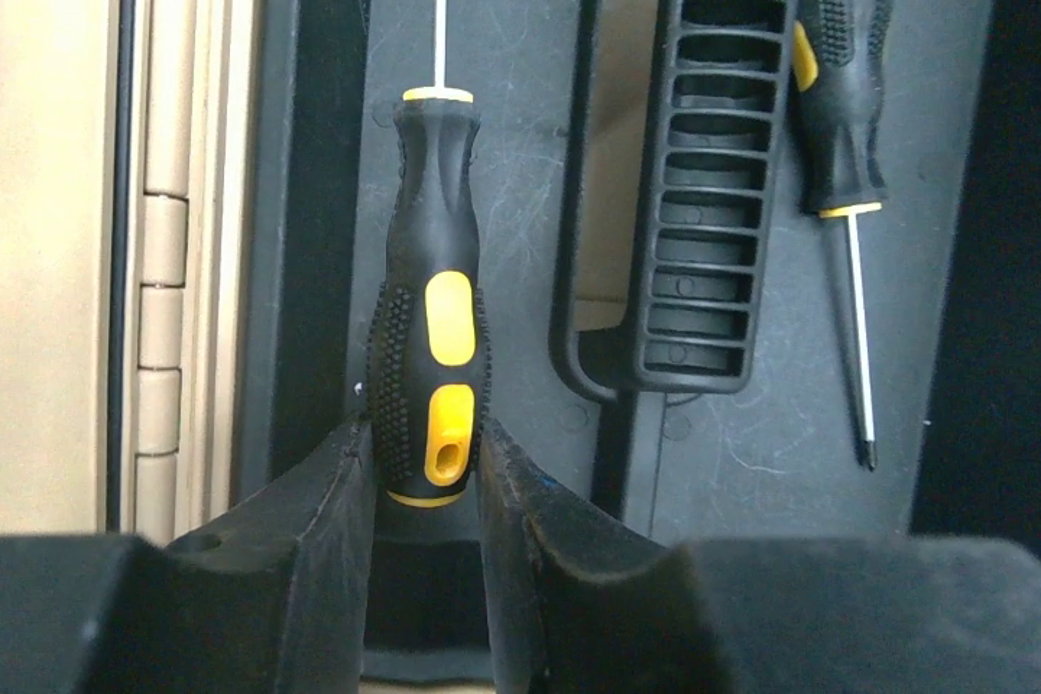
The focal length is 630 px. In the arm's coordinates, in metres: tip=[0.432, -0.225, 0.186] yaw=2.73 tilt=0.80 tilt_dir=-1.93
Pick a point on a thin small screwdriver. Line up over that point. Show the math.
Thin small screwdriver: pixel (836, 73)
Going straight down, the gripper lands at: (425, 427)
Error right in the image ≈ 0.104 m
Error up in the image ≈ 0.088 m
Image right, in the arm's axes = (cos(yaw), sin(yaw)) = (cos(2.73), sin(2.73)) = (-0.916, 0.400)
Image up, in the arm's axes = (-sin(yaw), cos(yaw)) = (-0.400, -0.916)
Move = error right · image right + error up · image up = 0.104 · (-0.916, 0.400) + 0.088 · (-0.400, -0.916) = (-0.130, -0.039) m
Goal = tip + move = (0.432, -0.225) + (-0.130, -0.039) = (0.302, -0.264) m
Distance to move = √((-0.130)² + (-0.039)²) = 0.136 m
Lined up already (within 0.02 m)? 0.136 ≥ 0.02, so no
